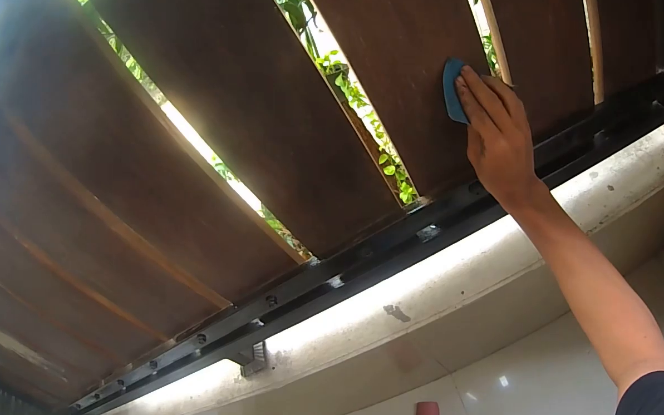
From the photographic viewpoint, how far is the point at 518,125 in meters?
0.306

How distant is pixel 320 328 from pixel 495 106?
0.475 meters

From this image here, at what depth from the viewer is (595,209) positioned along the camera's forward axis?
0.448m

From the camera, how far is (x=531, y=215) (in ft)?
1.035

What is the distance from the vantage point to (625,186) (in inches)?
17.10

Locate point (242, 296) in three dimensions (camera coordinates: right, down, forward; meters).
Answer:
(-0.138, 0.130, 0.493)

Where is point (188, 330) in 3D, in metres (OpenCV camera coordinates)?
(-0.254, 0.202, 0.526)

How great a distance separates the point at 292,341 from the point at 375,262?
0.251 metres

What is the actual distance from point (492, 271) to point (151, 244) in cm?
50.4

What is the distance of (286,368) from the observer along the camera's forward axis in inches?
22.64

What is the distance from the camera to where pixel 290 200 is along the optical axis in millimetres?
407

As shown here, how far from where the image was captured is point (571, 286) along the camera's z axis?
0.892 feet

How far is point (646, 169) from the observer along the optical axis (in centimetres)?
42.5

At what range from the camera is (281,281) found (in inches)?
19.11

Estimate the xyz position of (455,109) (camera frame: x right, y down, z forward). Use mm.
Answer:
(121, -102, 321)
